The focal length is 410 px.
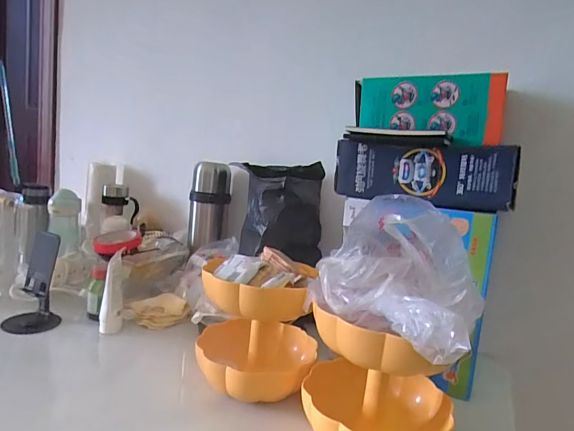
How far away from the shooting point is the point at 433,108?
66.7 cm

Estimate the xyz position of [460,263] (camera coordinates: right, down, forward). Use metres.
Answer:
(0.178, 0.050, 0.419)

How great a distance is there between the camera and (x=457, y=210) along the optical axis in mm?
616

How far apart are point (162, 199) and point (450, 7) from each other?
34.26 inches

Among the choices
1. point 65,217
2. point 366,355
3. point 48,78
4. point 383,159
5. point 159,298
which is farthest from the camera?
point 48,78

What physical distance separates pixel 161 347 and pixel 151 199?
536mm

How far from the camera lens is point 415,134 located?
23.81 inches

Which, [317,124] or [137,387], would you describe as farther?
[317,124]

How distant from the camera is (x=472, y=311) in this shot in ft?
1.386

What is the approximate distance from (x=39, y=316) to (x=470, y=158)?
2.575ft

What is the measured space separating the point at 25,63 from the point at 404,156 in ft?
5.579

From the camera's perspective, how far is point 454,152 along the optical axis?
23.51 inches

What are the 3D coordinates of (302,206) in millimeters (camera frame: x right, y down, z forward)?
(31, -18, 803)

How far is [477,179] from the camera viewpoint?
589mm

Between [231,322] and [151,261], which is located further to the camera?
[151,261]

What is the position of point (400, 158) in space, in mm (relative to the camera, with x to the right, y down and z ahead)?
(175, -87, 629)

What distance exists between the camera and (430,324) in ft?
1.225

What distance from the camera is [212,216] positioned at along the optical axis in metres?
1.032

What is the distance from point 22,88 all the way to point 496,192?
6.156 feet

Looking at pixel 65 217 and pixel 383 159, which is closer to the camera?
pixel 383 159

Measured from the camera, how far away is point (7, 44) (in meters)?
1.662

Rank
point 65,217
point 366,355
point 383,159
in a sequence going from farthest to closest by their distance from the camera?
point 65,217 > point 383,159 > point 366,355

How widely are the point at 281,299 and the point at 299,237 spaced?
0.288m
